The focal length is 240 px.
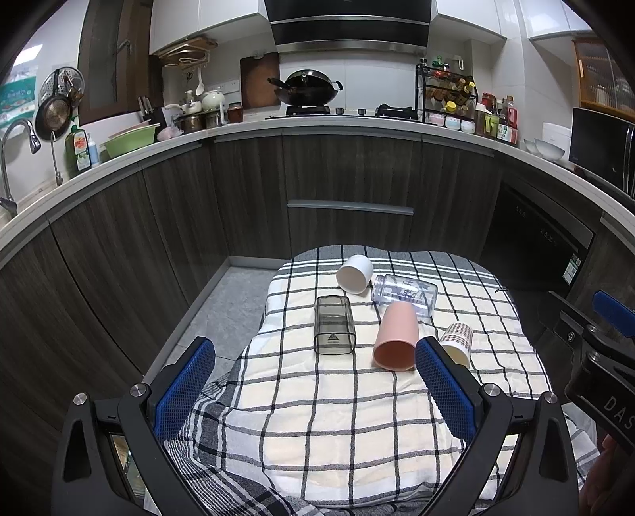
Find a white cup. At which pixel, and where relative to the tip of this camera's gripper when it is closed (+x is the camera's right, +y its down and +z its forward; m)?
(354, 274), offset (0.081, -0.025, 0.368)

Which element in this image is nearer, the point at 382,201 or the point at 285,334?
the point at 285,334

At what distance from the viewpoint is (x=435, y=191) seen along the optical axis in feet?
3.188

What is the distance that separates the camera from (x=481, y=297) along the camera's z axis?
488 millimetres

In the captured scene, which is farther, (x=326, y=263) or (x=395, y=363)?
(x=326, y=263)

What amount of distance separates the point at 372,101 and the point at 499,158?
851 mm

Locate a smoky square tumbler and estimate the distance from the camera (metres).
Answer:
(334, 326), 0.449 metres

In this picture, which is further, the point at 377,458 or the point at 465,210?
the point at 465,210

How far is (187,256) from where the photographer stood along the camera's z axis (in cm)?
100.9

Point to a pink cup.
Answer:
[395, 336]

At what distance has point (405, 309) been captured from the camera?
397 millimetres

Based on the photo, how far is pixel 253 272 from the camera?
4.663ft

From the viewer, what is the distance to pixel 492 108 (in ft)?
2.810

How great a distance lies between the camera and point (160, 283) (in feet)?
2.758

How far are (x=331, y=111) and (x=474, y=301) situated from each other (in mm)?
1342

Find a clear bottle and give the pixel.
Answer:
(405, 293)

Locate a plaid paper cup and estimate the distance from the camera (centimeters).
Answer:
[457,343], 31.6 centimeters

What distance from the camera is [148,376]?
744 millimetres

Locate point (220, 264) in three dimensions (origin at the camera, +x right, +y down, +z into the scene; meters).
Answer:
(-0.543, -0.029, 1.322)

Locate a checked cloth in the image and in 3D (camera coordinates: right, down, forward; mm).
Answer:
(318, 417), at (4, 212, 304)

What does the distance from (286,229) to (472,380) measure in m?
1.212

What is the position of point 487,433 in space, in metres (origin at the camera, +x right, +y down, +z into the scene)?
(0.050, 0.048, 0.045)

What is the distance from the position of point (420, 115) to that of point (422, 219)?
0.618m
